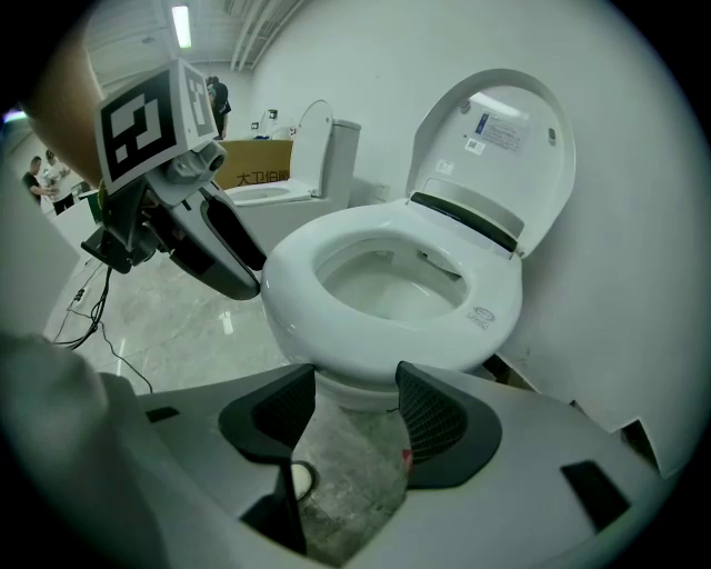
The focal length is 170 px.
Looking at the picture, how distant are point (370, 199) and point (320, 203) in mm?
314

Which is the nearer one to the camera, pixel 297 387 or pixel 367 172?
pixel 297 387

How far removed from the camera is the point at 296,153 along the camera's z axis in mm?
733

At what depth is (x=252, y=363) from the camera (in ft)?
1.594

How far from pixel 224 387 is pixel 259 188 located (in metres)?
0.958

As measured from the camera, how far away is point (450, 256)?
0.315m

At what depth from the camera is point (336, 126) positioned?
0.501 metres

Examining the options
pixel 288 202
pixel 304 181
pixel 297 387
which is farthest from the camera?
pixel 304 181

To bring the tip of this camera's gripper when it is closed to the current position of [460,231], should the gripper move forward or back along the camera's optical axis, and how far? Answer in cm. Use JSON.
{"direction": "forward", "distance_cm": 24.5}

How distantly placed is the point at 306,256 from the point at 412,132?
78.7cm

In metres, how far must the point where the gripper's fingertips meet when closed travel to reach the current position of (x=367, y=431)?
0.480

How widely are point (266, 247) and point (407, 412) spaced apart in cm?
74.0

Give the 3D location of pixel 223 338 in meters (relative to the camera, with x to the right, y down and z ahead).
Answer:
(-0.497, 0.215, 0.527)

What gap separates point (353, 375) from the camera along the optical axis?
0.101 m

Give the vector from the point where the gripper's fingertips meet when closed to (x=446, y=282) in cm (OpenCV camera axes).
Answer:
(25.4, -5.1, 31.3)

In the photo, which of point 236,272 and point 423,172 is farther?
point 423,172

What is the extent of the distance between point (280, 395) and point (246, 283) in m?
0.096

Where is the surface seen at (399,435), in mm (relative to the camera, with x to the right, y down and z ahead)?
(134, 456, 388)

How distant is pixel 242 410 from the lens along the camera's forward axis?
0.044m

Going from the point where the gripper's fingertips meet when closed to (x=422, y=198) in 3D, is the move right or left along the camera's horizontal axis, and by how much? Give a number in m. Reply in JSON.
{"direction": "right", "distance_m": 0.196}

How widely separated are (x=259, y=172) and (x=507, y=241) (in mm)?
1230

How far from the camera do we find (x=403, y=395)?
0.086m

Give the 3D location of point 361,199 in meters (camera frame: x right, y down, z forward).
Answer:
(0.042, -0.480, 0.915)

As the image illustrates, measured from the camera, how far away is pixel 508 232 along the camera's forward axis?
0.322m

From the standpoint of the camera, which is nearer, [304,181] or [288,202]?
[288,202]

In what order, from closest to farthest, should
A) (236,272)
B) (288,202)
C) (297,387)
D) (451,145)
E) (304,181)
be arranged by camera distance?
1. (297,387)
2. (236,272)
3. (451,145)
4. (288,202)
5. (304,181)

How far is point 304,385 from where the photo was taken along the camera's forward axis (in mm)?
80
